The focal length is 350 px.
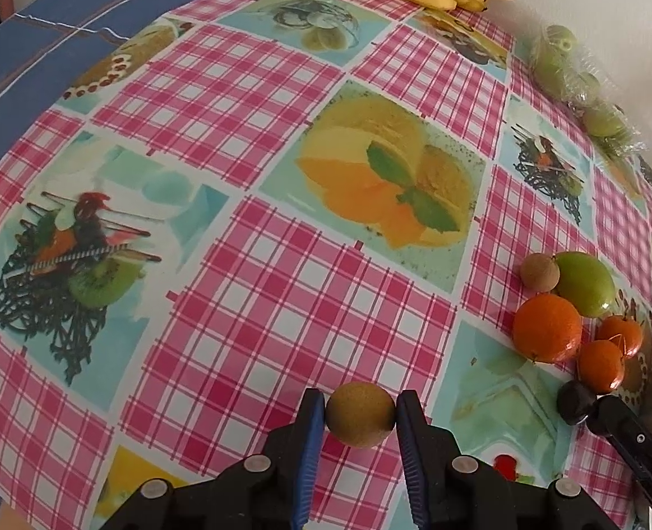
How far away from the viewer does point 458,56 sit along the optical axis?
271mm

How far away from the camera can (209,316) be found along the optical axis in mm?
139

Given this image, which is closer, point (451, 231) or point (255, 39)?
point (451, 231)

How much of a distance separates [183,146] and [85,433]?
0.148 meters

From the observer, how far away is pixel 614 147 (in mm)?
292

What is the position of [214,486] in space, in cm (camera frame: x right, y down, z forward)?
(-2.5, 4.7, 6.1)

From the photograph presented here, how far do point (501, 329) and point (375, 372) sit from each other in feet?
0.266

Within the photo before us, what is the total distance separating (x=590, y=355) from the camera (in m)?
0.163

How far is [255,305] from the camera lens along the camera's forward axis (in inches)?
5.75

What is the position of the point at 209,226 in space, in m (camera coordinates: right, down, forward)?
(-0.054, -0.019, 0.155)

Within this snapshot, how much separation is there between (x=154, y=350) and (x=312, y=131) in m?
0.143

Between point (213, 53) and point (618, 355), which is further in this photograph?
point (213, 53)

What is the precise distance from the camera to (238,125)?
0.181 metres

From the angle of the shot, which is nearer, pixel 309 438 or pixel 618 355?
pixel 309 438

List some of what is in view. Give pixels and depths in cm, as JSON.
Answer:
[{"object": "brown kiwi", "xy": [360, 415], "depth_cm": 10.4}, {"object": "plum", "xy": [575, 401], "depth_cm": 15.3}]

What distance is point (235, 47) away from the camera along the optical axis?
20.6 centimetres

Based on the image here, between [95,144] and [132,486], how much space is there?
0.175m

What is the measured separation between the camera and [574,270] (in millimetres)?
175
